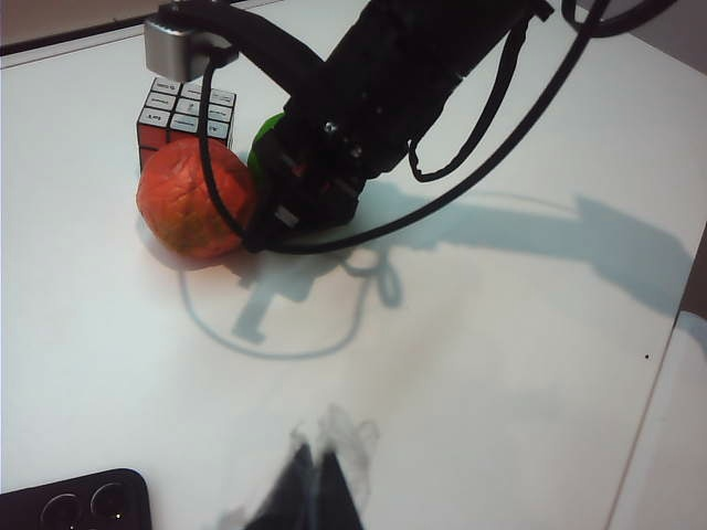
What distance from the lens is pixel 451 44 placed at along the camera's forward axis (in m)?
0.218

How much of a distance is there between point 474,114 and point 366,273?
0.947 feet

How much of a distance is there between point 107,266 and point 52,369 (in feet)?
0.239

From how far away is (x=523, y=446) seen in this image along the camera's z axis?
0.314m

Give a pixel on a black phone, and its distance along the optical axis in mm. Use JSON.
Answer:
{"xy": [66, 502], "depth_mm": 223}

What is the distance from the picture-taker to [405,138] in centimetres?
25.0

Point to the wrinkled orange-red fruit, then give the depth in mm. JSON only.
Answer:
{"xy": [196, 199], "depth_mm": 290}

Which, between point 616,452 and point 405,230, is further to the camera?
point 405,230

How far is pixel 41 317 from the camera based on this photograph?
0.284 meters

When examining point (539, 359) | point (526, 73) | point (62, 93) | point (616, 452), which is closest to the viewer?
point (616, 452)

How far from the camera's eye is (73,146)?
1.219ft

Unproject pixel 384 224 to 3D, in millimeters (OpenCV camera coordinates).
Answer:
(18, -33, 401)

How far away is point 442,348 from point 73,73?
1.241ft

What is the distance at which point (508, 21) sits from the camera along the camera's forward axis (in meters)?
0.217

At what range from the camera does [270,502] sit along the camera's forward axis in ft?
0.838

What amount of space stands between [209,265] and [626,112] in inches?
23.79

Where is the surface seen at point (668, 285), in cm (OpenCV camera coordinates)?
(27.7, 1.7, 45.7)

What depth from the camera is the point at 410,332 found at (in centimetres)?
34.7

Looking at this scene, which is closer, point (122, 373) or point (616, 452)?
point (122, 373)
